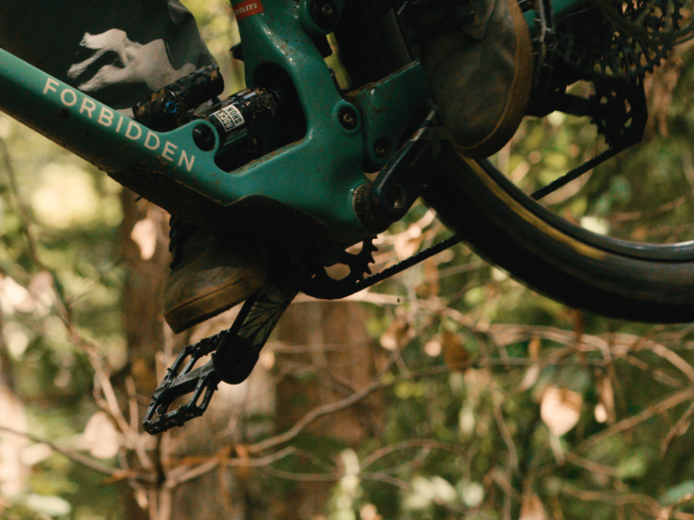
<question>Camera-to-chainring at x=321, y=275 range?</question>
<answer>roughly 1.59 meters</answer>
